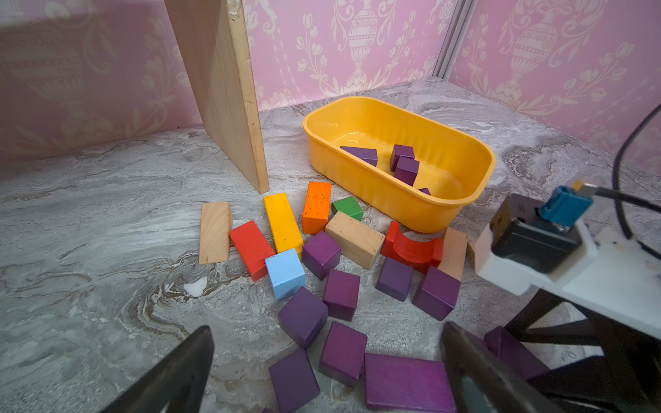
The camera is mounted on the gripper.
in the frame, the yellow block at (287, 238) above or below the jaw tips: above
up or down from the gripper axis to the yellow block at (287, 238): down
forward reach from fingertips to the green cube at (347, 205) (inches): 7.8
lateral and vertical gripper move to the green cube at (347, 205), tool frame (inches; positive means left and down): [-1.0, 1.9]
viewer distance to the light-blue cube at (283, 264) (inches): 8.6
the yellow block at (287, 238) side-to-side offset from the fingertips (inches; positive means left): 1.7
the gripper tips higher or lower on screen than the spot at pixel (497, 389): higher
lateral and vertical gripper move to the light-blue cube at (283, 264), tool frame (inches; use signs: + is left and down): [1.6, 2.3]
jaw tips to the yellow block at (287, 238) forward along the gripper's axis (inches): 5.8
